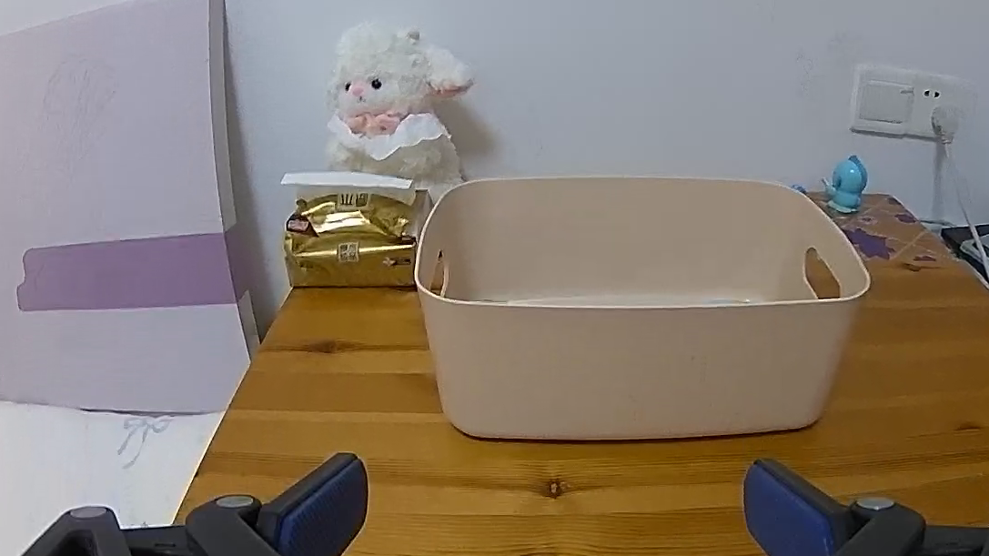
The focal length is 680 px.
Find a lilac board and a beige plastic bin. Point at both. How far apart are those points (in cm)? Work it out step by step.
Lilac board: at (44, 178), depth ≈ 69.6 cm
Beige plastic bin: at (741, 347), depth ≈ 40.2 cm
Offset across the image ≈ 80.9 cm
Depth offset = 69.6 − 40.2 = 29.4 cm
Total distance = √(offset across the image² + depth offset²) = √(80.9² + 29.4²) = 86.1 cm
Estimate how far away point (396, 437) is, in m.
0.46
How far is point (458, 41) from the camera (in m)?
0.75
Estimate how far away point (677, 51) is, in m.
0.77
